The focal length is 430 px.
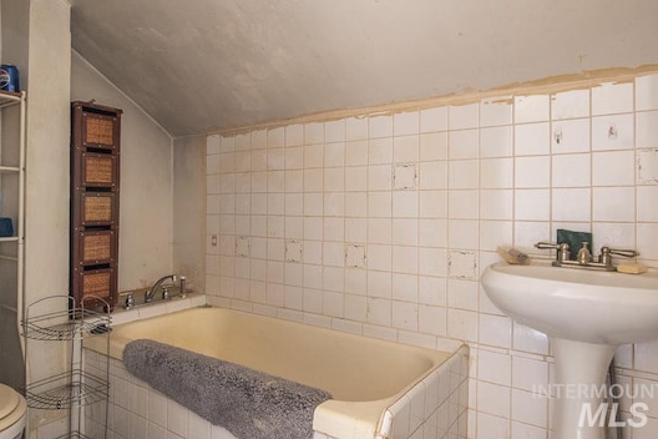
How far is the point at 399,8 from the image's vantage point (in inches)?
63.0

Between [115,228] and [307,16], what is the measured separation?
4.88 feet

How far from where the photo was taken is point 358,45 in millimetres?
1812

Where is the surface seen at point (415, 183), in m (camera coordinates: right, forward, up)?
(0.40, 1.99, 0.17)

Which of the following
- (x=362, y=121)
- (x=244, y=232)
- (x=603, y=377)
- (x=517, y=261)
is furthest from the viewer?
(x=244, y=232)

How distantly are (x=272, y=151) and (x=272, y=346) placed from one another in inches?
43.1

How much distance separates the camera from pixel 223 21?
6.18 ft

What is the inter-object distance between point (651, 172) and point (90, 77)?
9.11 ft

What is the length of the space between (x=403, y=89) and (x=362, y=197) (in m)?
0.55

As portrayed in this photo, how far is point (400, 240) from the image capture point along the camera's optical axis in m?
2.04

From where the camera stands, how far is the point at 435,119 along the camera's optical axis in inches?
76.5

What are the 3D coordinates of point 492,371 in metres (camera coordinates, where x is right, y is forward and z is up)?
(0.67, 1.83, -0.62)

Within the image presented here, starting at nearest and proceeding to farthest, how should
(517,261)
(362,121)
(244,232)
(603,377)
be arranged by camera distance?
(603,377), (517,261), (362,121), (244,232)

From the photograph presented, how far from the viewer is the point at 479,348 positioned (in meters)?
1.86

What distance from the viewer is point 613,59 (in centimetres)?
156

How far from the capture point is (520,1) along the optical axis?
1.46 meters

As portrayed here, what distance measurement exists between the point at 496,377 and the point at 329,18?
5.34 ft

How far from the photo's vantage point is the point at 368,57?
73.1 inches

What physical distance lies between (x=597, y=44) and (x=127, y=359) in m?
2.20

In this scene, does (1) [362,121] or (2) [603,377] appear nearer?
(2) [603,377]

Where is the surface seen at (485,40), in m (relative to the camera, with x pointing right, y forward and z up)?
(0.59, 1.63, 0.68)

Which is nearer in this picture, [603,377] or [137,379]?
[603,377]

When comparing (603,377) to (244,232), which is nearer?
(603,377)
